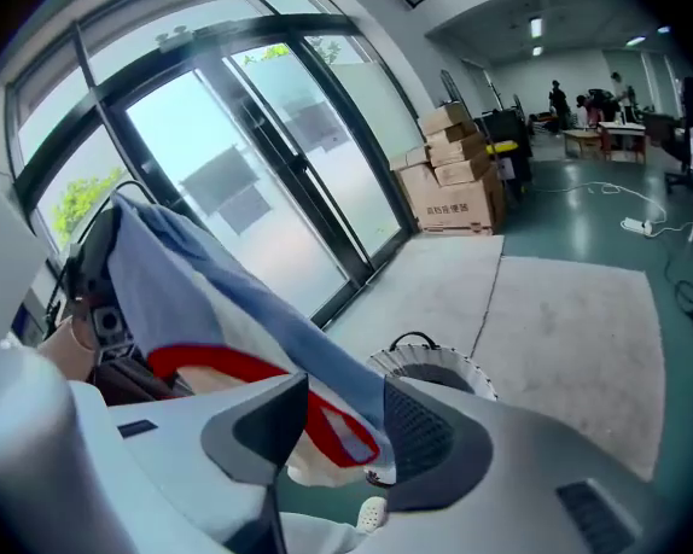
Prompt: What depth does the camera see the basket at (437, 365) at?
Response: 20.1 inches

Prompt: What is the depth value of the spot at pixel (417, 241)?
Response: 69.6 inches

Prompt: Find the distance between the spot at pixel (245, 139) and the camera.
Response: 39.5 inches

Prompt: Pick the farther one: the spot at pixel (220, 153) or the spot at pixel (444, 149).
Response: the spot at pixel (444, 149)

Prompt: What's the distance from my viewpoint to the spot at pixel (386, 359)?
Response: 21.8 inches

